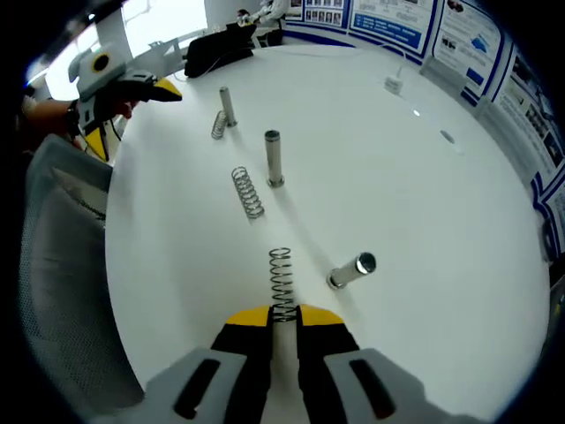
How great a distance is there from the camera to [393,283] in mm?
132

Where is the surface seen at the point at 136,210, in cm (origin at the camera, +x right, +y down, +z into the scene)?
(-17.2, -0.9, 16.4)

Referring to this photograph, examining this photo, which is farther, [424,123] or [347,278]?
[424,123]

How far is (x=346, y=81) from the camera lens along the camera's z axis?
309 millimetres

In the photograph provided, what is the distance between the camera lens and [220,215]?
0.161m

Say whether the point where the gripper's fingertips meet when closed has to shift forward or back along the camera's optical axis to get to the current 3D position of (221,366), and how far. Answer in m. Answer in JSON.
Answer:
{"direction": "back", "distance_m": 0.080}

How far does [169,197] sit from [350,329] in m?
0.210

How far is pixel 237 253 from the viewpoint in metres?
0.145

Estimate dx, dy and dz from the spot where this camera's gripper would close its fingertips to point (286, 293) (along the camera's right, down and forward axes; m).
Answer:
(-0.003, -0.006, 0.006)

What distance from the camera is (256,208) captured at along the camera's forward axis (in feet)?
0.536

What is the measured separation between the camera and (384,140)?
0.214m

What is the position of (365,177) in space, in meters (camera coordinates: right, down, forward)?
(0.085, -0.044, 0.182)

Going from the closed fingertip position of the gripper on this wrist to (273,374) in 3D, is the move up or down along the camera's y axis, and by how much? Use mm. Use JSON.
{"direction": "down", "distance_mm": 53}

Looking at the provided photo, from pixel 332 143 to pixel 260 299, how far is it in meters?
0.184

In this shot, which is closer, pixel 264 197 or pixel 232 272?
pixel 232 272

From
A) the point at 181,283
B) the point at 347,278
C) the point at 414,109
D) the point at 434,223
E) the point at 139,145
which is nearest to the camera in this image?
the point at 347,278

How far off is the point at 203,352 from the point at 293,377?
0.093 m

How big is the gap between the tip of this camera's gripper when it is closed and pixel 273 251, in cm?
4.4

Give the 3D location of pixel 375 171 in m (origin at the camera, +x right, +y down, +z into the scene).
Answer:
(0.101, -0.052, 0.186)

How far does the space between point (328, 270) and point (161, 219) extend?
16.5 cm

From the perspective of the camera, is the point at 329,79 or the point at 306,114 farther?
the point at 329,79

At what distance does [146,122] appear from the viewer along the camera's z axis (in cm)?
25.7

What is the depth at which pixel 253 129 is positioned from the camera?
0.217 metres

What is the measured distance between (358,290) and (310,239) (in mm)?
58

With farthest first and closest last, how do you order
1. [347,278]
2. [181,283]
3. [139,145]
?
[139,145], [181,283], [347,278]

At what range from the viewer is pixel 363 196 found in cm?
17.1

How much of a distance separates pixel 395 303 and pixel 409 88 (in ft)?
1.863
